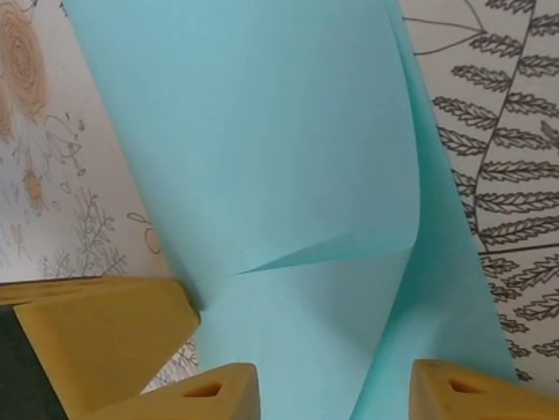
Estimate how far from the lens pixel (339, 68) is. Answer in a sentence. -> The camera sees pixel (339, 68) at a depth of 9.0 centimetres.
How far apart are pixel (339, 68) and pixel (151, 257) in real space, point to point? Answer in a sentence. -> Pixel (339, 68) and pixel (151, 257) sit about 9.7 centimetres from each other.
How far does the camera sit from pixel (307, 312)? Answer in a sentence. -> Pixel (307, 312) is at a depth of 11.7 centimetres.
